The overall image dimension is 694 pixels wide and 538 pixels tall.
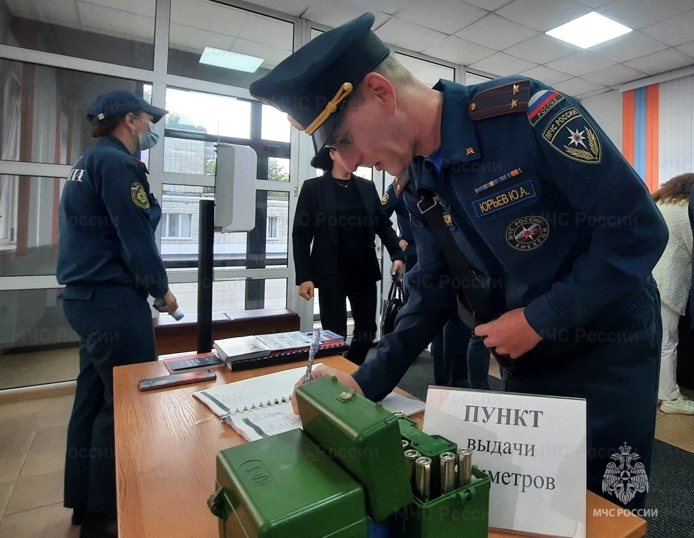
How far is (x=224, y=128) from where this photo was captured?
141 inches

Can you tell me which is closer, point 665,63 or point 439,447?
point 439,447

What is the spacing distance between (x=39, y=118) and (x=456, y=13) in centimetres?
332

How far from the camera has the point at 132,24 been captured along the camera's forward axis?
3.33 metres

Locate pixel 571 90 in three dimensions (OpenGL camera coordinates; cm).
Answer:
(280, 223, -536)

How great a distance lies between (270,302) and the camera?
418 cm

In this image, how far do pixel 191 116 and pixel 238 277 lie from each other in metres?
1.35

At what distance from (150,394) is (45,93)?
125 inches

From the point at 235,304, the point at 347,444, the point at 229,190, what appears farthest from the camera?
the point at 235,304

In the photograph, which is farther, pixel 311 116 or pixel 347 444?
pixel 311 116

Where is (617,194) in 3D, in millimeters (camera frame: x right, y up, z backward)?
(436, 120, -693)

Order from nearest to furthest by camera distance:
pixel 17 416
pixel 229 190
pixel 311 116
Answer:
pixel 311 116, pixel 229 190, pixel 17 416

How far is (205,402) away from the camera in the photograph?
1.01 m

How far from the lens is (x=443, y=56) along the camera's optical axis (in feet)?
14.3

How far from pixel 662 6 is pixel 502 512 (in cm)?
435

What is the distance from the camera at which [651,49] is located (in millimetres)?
4180

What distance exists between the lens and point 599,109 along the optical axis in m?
5.49

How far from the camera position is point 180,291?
3.80 meters

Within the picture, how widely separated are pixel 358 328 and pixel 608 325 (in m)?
1.96

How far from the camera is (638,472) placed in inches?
31.8

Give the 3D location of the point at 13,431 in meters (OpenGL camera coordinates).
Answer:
(-1.91, -0.93, -2.46)

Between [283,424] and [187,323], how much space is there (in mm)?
2157

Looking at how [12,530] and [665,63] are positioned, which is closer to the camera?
[12,530]
